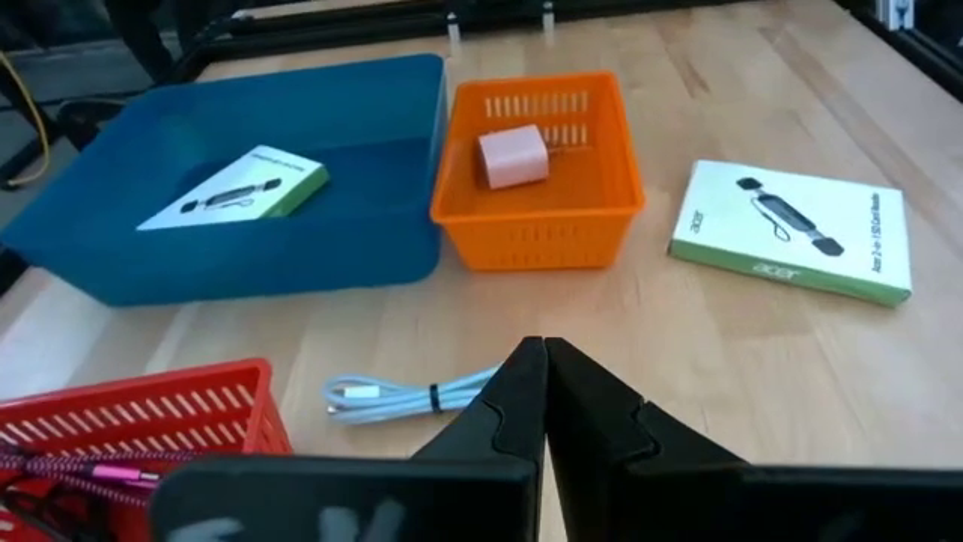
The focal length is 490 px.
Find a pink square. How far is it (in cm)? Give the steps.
Location: (513, 148)
Opposite edges: (485, 163), (546, 150)
Size in pixels = sqrt((546 - 485)^2 + (163 - 150)^2) = 62 px
True size ≈ 4.4 cm
Depth = focal length * true size / size in pixels = 490 * 4.4 / 62 = 34.8 cm
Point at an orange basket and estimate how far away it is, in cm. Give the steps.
Location: (549, 225)
Opposite edges: (438, 175), (637, 168)
Size in pixels = sqrt((637 - 438)^2 + (175 - 168)^2) = 199 px
True size ≈ 11.3 cm
Depth = focal length * true size / size in pixels = 490 * 11.3 / 199 = 27.8 cm
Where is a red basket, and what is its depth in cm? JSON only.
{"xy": [202, 408], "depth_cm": 22.2}
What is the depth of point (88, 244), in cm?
27.4
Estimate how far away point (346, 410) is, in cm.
23.4
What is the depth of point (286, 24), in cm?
60.1
